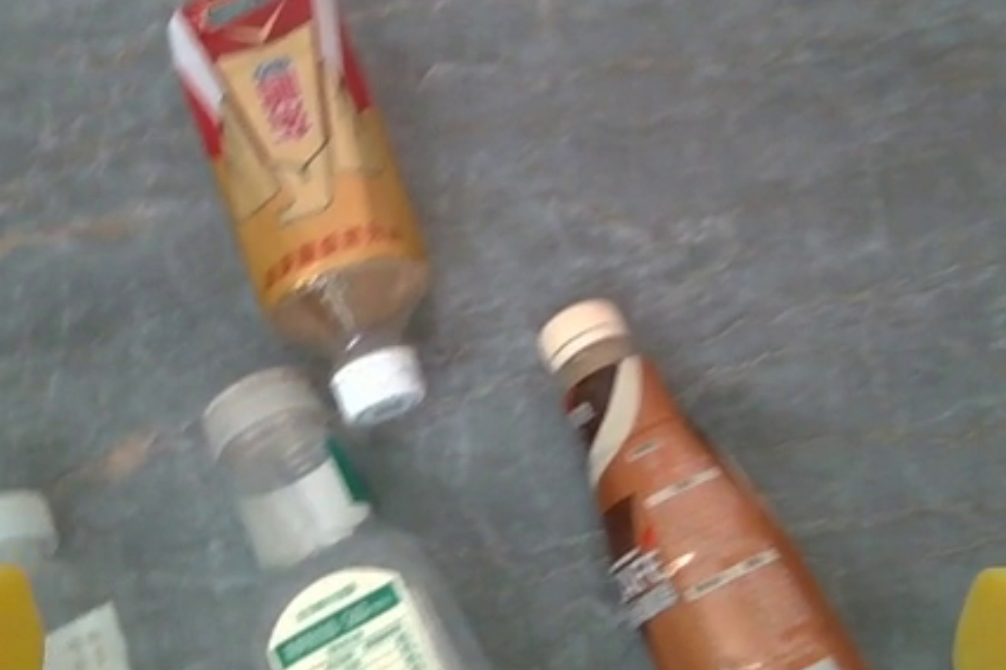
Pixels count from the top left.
Operator: Which is narrower in reality: the brown-labelled bottle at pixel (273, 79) or the white cap at pixel (377, 387)?
A. the white cap B. the brown-labelled bottle
Robot: A
Operator: Relative to the brown-labelled bottle at pixel (273, 79), how far left/right, up/down and forward/back is the white cap at pixel (377, 387), using the camera's directions?
A. right: 4.3cm, then up: 11.2cm, then back: 2.9cm B. left: 4.3cm, then down: 11.2cm, then back: 2.9cm C. left: 4.3cm, then up: 11.2cm, then back: 2.9cm D. right: 4.3cm, then down: 11.2cm, then back: 2.9cm
Robot: D
